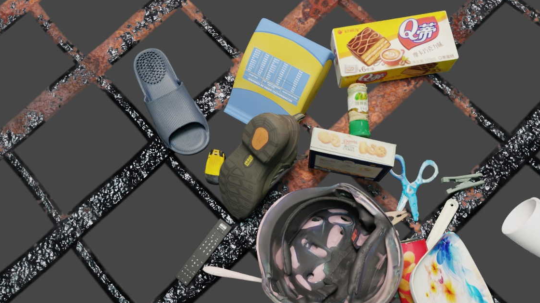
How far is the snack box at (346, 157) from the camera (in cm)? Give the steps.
Edge pixels: (310, 146), (394, 163)
True size parallel to the image plane ~ 15.7 cm
Size in pixels = sqrt((394 - 310)**2 + (163 - 146)**2) = 86 px
Focal length ~ 440 px
Distance = focal length * true size / size in pixels = 440 * 15.7 / 86 = 80.3 cm
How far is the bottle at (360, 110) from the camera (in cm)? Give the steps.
Edge pixels: (357, 83), (360, 136)
True size parallel to the image plane ~ 10.7 cm
Size in pixels = sqrt((360 - 357)**2 + (136 - 83)**2) = 53 px
Distance = focal length * true size / size in pixels = 440 * 10.7 / 53 = 88.8 cm
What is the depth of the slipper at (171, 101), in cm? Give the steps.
Edge pixels: (136, 55), (198, 152)
True size parallel to the image plane ~ 23.5 cm
Size in pixels = sqrt((198 - 136)**2 + (152 - 55)**2) = 115 px
Distance = focal length * true size / size in pixels = 440 * 23.5 / 115 = 89.9 cm
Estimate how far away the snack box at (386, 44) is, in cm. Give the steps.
Edge pixels: (333, 61), (455, 41)
True size parallel to the image plane ~ 24.9 cm
Size in pixels = sqrt((455 - 333)**2 + (61 - 41)**2) = 124 px
Distance = focal length * true size / size in pixels = 440 * 24.9 / 124 = 88.4 cm
